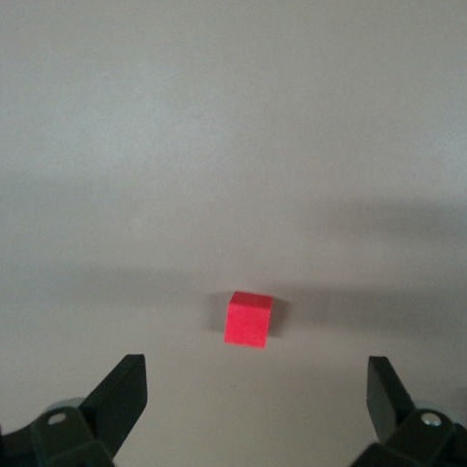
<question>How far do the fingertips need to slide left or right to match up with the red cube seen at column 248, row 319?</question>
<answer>left 1.7 centimetres</answer>
